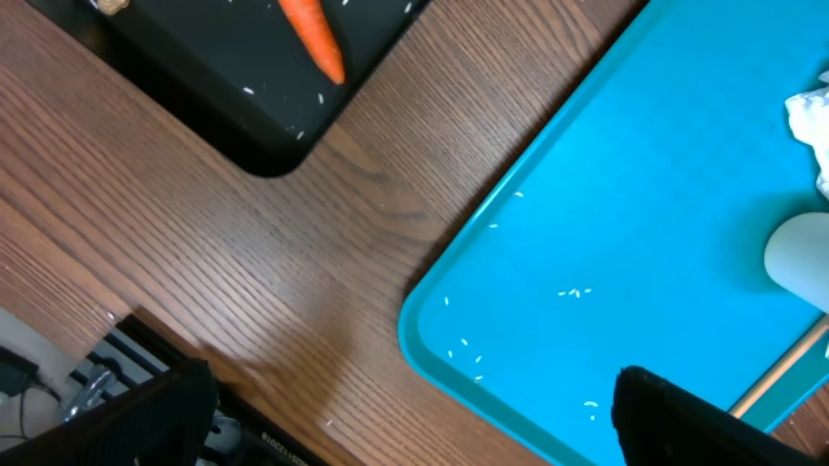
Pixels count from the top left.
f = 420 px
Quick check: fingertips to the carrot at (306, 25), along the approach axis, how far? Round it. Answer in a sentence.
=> Counting only the direction the gripper points, the carrot at (306, 25) is ahead of the jaw tips by 8in.
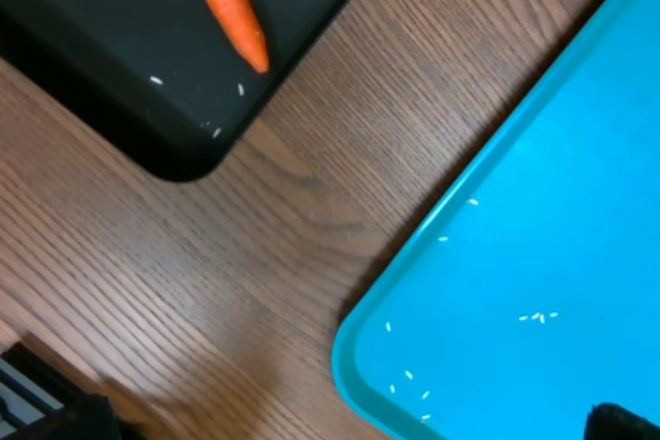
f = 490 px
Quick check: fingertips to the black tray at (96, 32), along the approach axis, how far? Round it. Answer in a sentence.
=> Counting only the direction the gripper points, the black tray at (96, 32) is ahead of the jaw tips by 8in.
